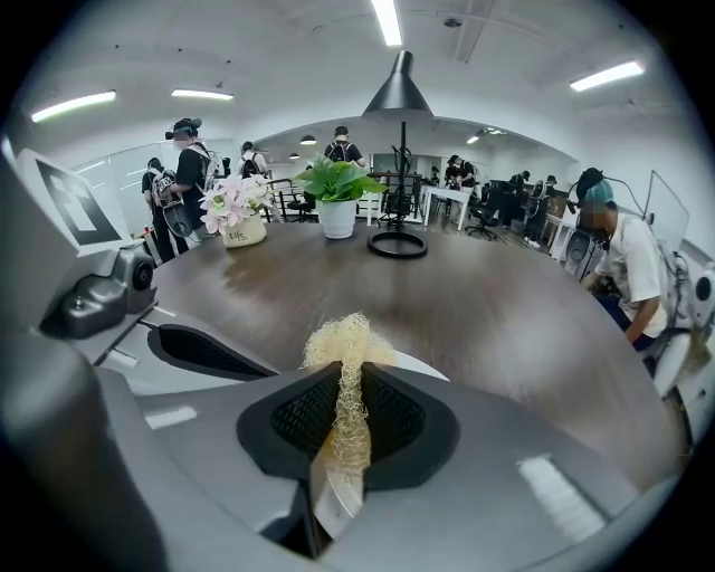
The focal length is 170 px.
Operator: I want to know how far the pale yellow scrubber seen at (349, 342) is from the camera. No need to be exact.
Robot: I'd estimate 4 inches.
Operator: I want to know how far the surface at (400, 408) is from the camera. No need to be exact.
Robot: I'd estimate 3 inches.
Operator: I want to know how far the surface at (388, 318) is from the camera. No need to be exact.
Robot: I'd estimate 8 inches.
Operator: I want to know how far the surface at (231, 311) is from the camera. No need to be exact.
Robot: I'd estimate 8 inches.
